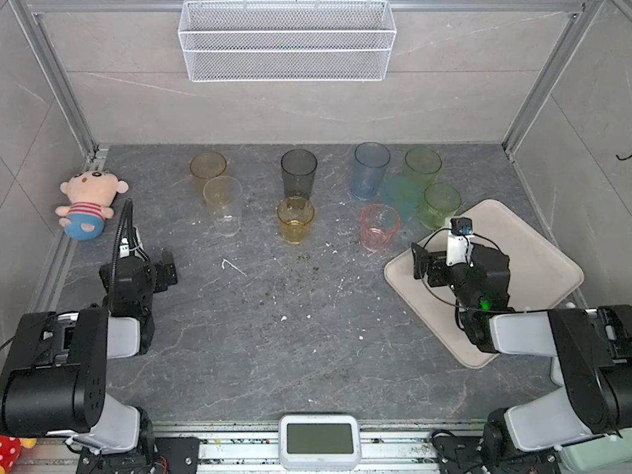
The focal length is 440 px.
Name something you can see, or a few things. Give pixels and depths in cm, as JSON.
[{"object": "clear transparent glass", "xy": [222, 193], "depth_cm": 102.8}, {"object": "blue glass", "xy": [371, 159], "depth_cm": 102.3}, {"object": "dark grey smoked glass", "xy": [298, 166], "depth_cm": 100.2}, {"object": "teal glass", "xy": [403, 191], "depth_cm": 104.8}, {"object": "tall green glass", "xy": [425, 167], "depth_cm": 100.3}, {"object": "pink glass", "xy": [378, 225], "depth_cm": 106.1}]
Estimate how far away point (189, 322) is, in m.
0.913
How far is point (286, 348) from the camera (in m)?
0.877
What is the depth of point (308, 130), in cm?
123.0
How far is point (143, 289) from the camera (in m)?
0.759
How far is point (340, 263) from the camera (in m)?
1.002
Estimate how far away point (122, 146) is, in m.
1.244
